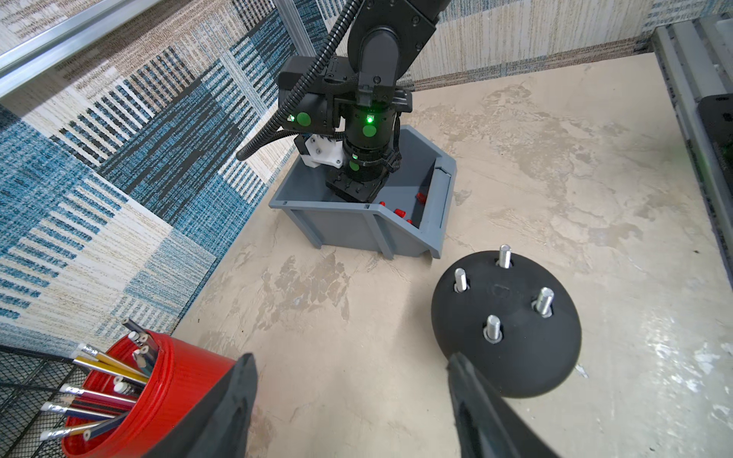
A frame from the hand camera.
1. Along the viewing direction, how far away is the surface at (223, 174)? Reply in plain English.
The surface at (223, 174) sits about 57.9 centimetres away.
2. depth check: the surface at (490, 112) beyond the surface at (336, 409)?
Yes
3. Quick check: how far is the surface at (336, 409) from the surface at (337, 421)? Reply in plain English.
Approximately 1.1 centimetres.
